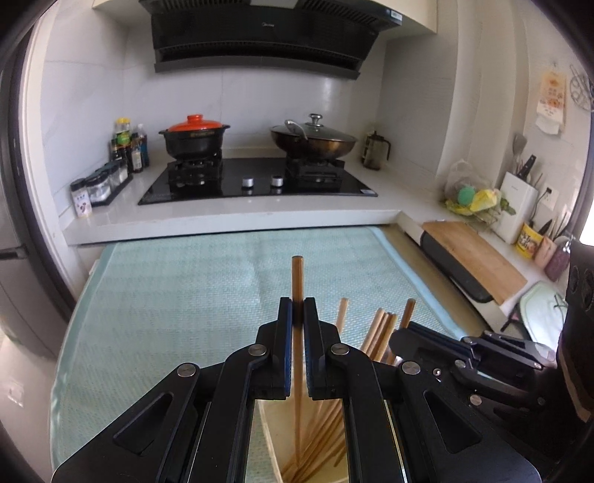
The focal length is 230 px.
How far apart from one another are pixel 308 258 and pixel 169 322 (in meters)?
0.32

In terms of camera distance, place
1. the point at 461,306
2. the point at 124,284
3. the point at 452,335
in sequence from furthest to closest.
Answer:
the point at 461,306 > the point at 124,284 > the point at 452,335

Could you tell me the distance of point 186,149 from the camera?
0.62 meters

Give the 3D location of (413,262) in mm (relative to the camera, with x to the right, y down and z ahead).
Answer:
(308, 42, 545)

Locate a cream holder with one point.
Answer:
(269, 438)

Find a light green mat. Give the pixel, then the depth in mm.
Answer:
(185, 289), 397 mm

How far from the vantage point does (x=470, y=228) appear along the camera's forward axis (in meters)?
0.58

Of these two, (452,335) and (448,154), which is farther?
(448,154)

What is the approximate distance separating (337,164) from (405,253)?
414mm

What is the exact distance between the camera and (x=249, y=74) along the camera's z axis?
77.8 centimetres

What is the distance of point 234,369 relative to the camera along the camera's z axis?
66 mm

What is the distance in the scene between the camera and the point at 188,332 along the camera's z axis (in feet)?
1.06

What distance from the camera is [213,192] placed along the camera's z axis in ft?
2.02

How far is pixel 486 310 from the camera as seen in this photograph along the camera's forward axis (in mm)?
357

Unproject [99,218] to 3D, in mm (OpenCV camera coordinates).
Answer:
(-544, -76, 460)

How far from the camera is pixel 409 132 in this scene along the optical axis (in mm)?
815

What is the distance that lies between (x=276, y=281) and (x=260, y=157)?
0.71 metres

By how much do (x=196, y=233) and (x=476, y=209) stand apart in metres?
0.89

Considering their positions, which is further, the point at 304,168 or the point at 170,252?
the point at 304,168
